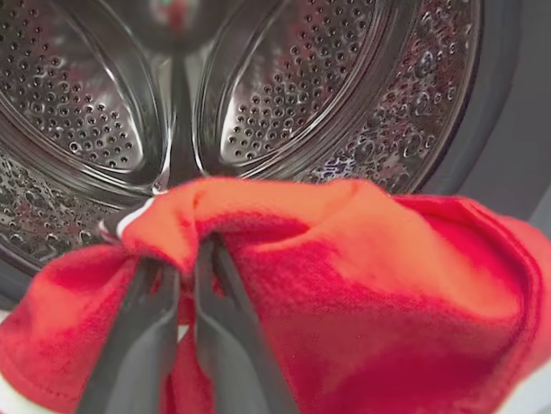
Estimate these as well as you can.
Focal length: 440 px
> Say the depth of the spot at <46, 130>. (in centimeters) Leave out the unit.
47.7
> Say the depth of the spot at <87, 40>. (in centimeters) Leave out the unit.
42.9
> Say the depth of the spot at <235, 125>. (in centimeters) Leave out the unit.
52.6
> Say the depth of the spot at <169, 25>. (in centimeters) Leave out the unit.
43.2
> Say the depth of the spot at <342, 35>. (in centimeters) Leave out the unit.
49.4
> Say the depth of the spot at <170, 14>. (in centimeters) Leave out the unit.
42.5
